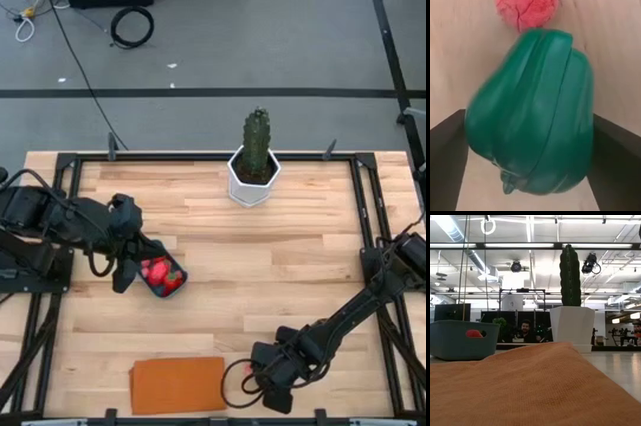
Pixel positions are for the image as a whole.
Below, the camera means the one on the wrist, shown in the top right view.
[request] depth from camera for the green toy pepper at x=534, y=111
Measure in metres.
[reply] Roughly 0.077m from the viewpoint.
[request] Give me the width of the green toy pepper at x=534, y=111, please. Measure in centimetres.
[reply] I'd estimate 4.2cm.
